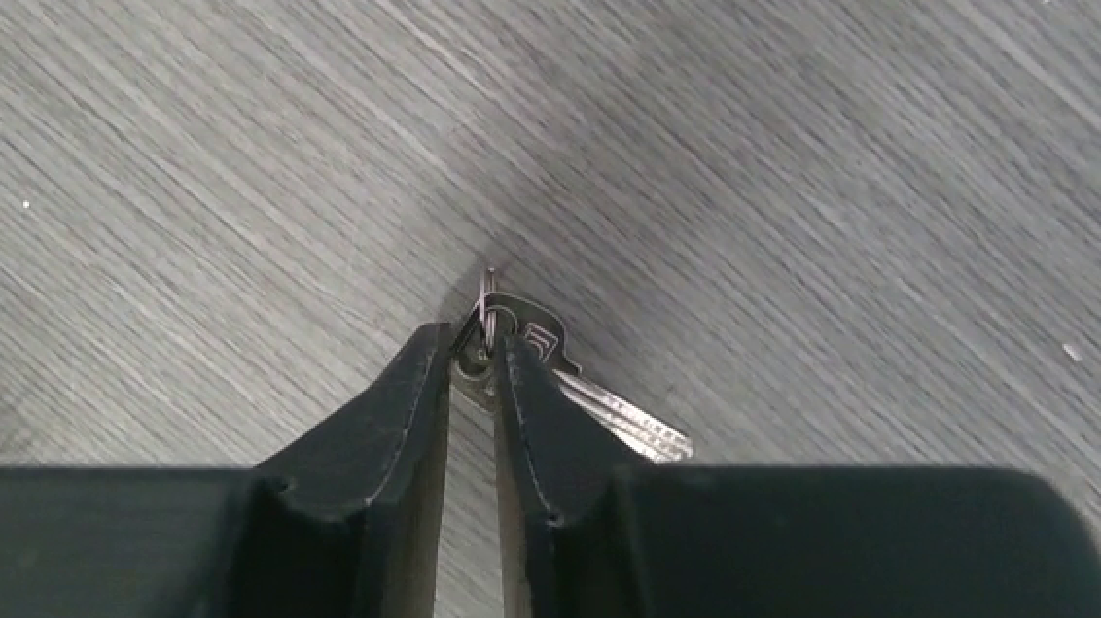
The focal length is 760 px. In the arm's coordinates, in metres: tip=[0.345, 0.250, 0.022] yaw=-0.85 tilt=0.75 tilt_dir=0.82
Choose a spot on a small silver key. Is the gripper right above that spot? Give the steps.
Small silver key: at (498, 315)
Spot straight below the gripper: (469, 343)
Error right in the image ≈ 0.006 m
Error up in the image ≈ 0.005 m
Image right, in the arm's axes = (cos(yaw), sin(yaw)) = (cos(-0.85), sin(-0.85)) = (0.660, -0.751)
Image up, in the arm's axes = (-sin(yaw), cos(yaw)) = (0.751, 0.660)
Move = error right · image right + error up · image up = 0.006 · (0.660, -0.751) + 0.005 · (0.751, 0.660) = (0.008, -0.001) m
New position = tip + move = (0.345, 0.250) + (0.008, -0.001) = (0.353, 0.249) m
Length of the move = √(0.008² + (-0.001)²) = 0.008 m
Lined up (within 0.02 m)? 0.008 < 0.02, so yes
